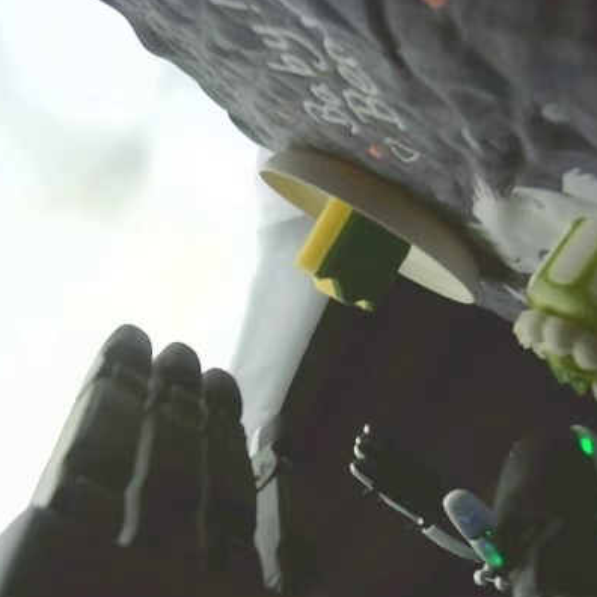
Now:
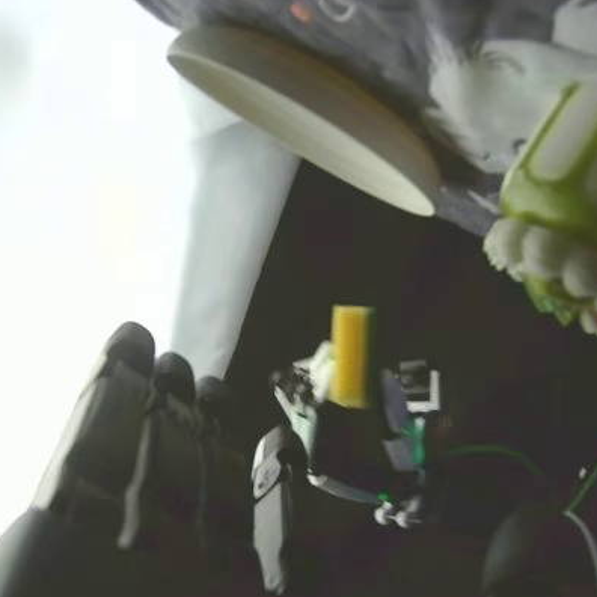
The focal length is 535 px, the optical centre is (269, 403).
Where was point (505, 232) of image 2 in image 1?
[530, 320]
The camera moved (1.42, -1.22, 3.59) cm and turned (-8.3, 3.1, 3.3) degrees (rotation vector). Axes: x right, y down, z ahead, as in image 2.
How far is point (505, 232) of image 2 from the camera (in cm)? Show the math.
Same point in image 1: (530, 320)
Lens distortion: too large to triangulate
Depth by eye ~ 11.3 cm
